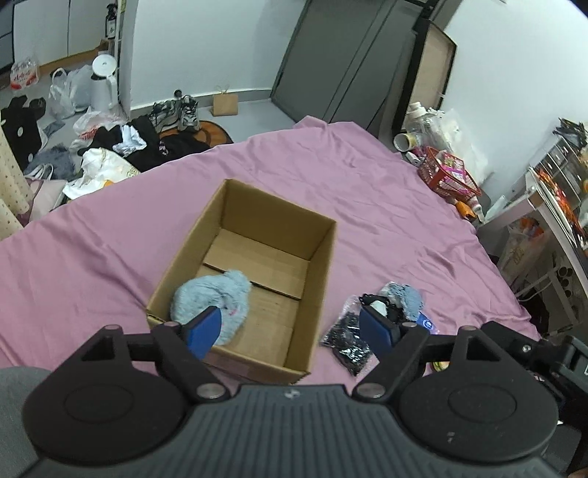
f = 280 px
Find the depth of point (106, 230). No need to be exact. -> Point (106, 230) has a depth from the camera of 315 mm.
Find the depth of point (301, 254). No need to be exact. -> Point (301, 254) has a depth from the camera of 390 mm.
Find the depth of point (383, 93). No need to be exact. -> Point (383, 93) has a depth from the camera of 1071 mm.
